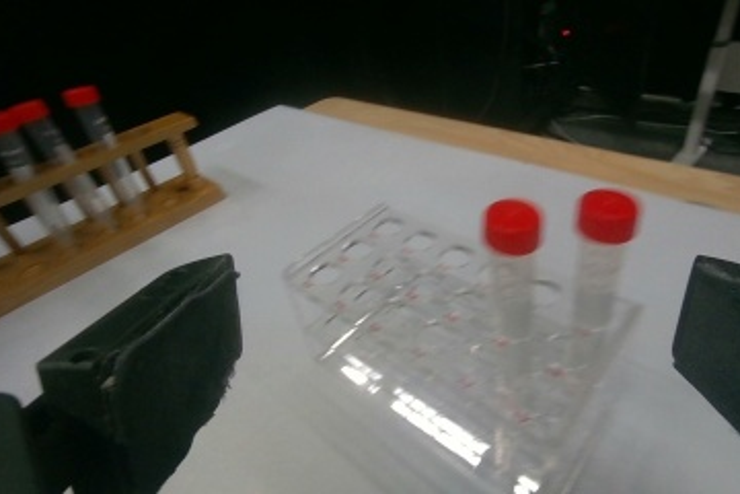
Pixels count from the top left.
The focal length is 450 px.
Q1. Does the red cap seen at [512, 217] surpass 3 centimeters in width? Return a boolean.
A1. false

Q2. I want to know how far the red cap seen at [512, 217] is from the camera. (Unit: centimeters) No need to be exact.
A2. Its depth is about 15 centimeters.

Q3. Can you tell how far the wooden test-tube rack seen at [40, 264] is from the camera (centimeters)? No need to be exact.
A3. Roughly 37 centimeters.

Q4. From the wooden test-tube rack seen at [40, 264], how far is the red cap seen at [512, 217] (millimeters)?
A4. Looks like 408 millimeters.

